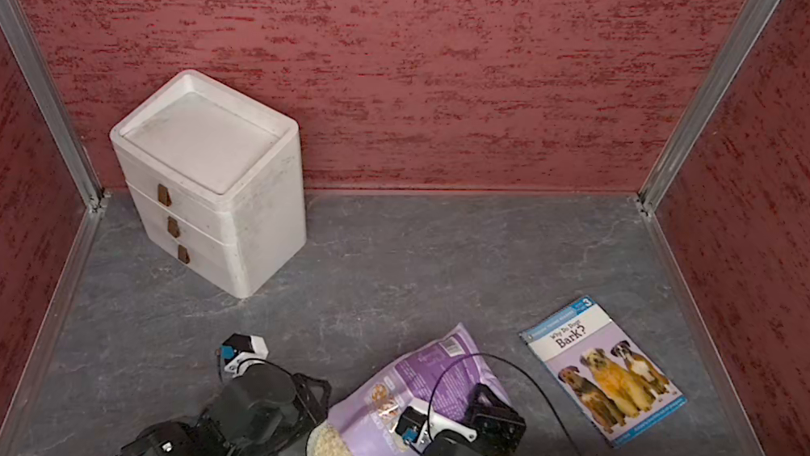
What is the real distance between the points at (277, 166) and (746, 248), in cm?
79.5
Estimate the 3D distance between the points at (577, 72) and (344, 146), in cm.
45.1
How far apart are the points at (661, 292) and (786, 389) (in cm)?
24.8
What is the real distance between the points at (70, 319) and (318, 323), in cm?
44.2
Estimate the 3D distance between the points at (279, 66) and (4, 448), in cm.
77.7
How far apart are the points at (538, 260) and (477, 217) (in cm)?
14.9
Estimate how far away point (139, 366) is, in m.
0.975
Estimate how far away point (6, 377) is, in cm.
97.2
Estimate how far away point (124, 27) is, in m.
0.981
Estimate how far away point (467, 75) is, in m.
1.047
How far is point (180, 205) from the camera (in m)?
0.951
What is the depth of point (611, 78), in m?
1.056
